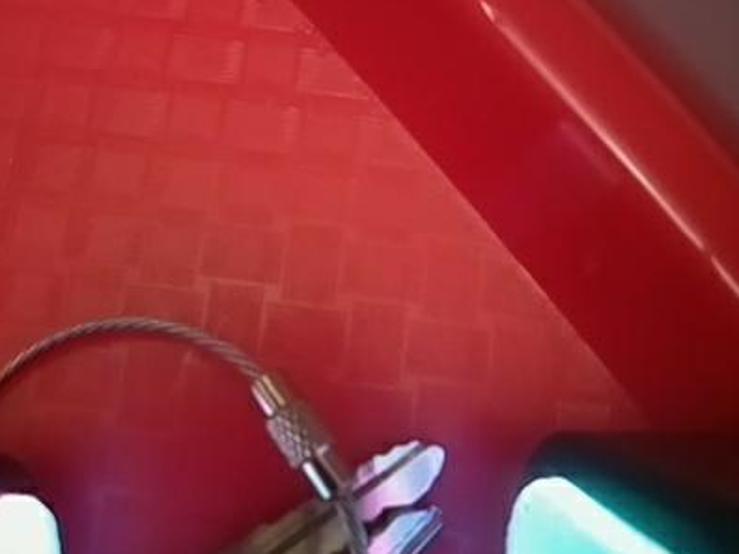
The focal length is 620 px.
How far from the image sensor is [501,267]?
8.8cm

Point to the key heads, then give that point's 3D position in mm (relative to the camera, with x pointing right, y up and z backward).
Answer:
(405, 474), at (5, -25, -78)

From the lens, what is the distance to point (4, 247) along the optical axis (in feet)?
0.248

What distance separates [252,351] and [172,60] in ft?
0.141

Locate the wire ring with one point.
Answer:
[165, 373]

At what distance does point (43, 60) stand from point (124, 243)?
3.0 centimetres

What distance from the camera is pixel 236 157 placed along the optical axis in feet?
0.274

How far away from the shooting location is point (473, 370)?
0.084 metres

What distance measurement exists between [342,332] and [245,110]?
3.4cm

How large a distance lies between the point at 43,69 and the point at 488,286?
0.228 ft

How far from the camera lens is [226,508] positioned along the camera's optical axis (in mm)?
75

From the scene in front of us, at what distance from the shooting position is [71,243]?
0.254ft

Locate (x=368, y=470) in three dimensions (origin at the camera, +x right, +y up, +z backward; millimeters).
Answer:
(0, -24, -78)

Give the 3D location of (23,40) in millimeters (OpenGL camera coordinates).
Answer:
(-49, 34, -81)

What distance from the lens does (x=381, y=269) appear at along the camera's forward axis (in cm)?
8.4

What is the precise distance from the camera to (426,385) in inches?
3.26
